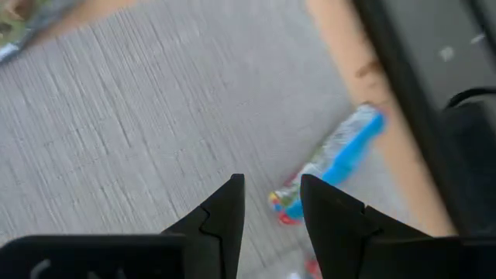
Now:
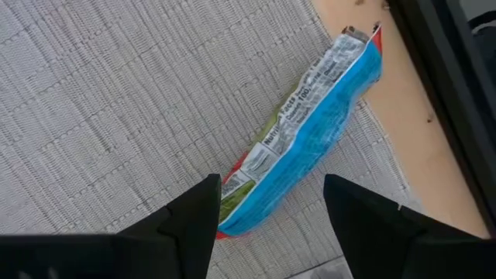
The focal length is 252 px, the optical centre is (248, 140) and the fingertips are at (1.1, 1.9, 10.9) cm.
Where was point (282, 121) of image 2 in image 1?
[325, 150]
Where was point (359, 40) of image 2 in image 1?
[373, 108]
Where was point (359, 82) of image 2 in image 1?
[372, 133]
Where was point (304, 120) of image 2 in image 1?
[339, 151]
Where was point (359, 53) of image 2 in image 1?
[373, 116]
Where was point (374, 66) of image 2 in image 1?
[383, 125]
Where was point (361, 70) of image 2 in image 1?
[374, 126]
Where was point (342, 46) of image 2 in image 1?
[363, 111]
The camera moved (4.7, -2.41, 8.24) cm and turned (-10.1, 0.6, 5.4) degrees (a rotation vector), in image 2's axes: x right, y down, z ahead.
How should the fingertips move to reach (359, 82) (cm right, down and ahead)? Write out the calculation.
Match in image 1: (372, 133)
Lens distortion: small, but the point shifts too little to triangulate reliably
Depth ≈ 11.7 cm
Right of the camera = (x - centre x) · depth / focal length = (359 - 248) · 11.7 / 252 = 5.2 cm
Down from the camera = (y - centre y) · depth / focal length = (82 - 140) · 11.7 / 252 = -2.7 cm
From the fingertips = (right, down, depth) - fingertips = (5.2, -2.7, 11.7) - (1.1, 1.9, 10.9) = (4.1, -4.6, 0.8) cm
Between the fingers? no
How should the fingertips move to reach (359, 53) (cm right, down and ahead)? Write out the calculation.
Match in image 1: (373, 116)
Lens distortion: small, but the point shifts too little to triangulate reliably
Depth ≈ 11.2 cm
Right of the camera = (x - centre x) · depth / focal length = (359 - 248) · 11.2 / 252 = 4.9 cm
Down from the camera = (y - centre y) · depth / focal length = (53 - 140) · 11.2 / 252 = -3.9 cm
From the fingertips = (right, down, depth) - fingertips = (4.9, -3.9, 11.2) - (1.1, 1.9, 10.9) = (3.8, -5.8, 0.3) cm
Between the fingers? no
